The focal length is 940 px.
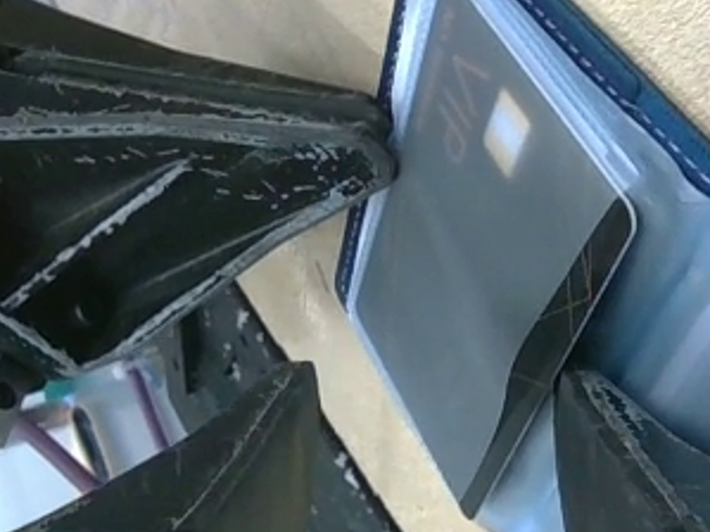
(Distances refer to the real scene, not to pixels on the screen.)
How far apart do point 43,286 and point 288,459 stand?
81 mm

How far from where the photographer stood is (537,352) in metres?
0.141

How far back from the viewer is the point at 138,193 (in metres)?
0.176

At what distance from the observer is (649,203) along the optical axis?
11.3cm

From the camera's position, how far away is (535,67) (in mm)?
126

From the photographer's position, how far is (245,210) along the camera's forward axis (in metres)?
0.178

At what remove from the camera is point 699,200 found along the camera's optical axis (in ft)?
0.356

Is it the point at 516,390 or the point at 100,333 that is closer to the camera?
the point at 516,390

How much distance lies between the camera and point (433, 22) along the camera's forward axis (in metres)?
0.147

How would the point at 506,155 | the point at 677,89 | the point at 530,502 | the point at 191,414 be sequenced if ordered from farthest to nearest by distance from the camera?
the point at 191,414 > the point at 530,502 > the point at 506,155 > the point at 677,89

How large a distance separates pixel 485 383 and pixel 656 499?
0.236ft

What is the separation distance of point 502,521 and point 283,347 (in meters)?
0.135

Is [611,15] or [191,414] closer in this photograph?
[611,15]

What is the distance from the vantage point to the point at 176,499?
9.1 centimetres

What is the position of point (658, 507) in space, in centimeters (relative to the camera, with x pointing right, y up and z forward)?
(2.8, -2.3, 8.5)

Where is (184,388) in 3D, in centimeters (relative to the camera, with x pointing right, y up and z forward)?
(-7.1, -5.1, 39.8)

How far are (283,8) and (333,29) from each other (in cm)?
2.6

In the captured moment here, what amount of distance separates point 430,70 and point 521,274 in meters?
0.037

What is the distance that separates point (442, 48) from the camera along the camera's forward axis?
146 millimetres

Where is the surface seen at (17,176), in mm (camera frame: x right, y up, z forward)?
(-61, 16, 175)

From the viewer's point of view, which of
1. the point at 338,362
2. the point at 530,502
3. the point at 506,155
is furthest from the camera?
the point at 338,362
